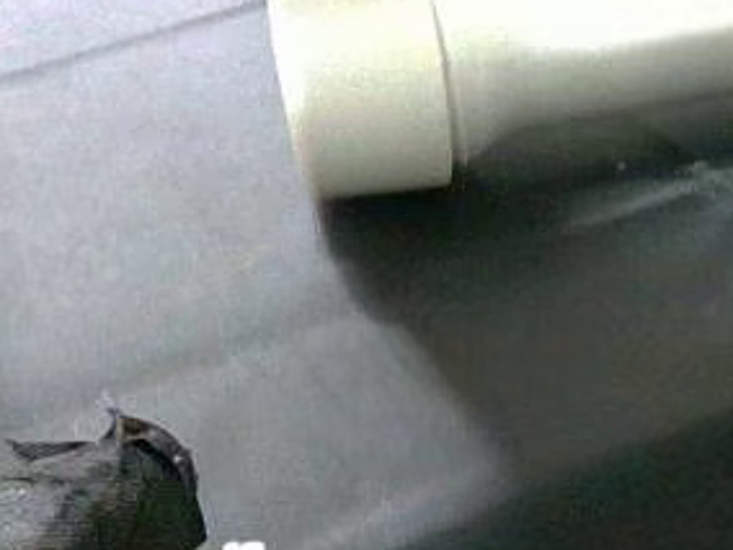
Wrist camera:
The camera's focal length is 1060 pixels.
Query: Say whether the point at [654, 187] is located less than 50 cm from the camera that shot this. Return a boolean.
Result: true
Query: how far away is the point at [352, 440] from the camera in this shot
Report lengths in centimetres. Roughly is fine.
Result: 22
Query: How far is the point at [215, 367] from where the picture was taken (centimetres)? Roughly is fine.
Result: 25
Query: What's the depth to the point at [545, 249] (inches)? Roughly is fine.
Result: 10
